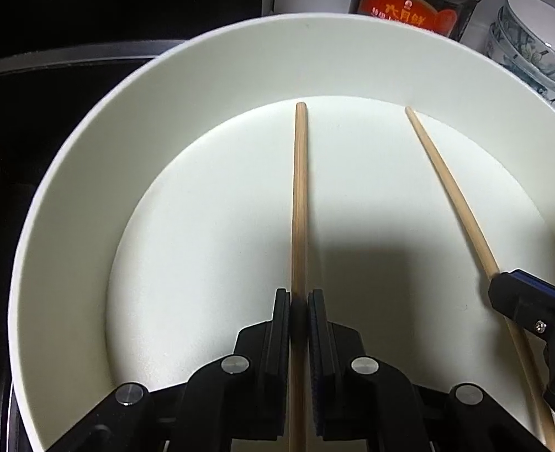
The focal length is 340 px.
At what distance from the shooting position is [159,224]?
0.537ft

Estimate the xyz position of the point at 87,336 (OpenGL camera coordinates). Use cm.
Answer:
(-8.2, -4.7, -12.4)

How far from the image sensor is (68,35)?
253 mm

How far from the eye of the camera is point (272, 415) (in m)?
0.07

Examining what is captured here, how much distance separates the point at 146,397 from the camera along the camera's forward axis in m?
0.07

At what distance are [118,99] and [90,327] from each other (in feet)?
0.33

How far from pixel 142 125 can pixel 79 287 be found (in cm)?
8.0

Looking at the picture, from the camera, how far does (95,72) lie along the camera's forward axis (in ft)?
0.85

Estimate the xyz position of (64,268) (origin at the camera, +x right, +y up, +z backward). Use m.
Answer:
(-0.085, -0.017, -0.116)

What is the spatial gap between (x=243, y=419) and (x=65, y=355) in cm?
7.9

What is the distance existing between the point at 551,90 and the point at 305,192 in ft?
0.80

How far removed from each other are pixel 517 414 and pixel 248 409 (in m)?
0.15

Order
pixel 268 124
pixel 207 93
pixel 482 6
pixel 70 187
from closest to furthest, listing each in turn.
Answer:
pixel 70 187
pixel 207 93
pixel 268 124
pixel 482 6

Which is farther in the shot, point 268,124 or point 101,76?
point 101,76

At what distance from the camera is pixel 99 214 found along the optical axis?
0.14 metres

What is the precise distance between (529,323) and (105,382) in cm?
18.2

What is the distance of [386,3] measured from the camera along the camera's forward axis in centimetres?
19.5

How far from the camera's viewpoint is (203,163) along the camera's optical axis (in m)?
0.18

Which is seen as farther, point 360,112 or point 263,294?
point 360,112

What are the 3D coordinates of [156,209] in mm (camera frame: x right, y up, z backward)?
(-63, 8, -167)

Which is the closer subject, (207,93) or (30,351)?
(30,351)

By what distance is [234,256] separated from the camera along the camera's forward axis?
159 millimetres

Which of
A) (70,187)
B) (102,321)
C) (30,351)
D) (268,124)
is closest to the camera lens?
(30,351)
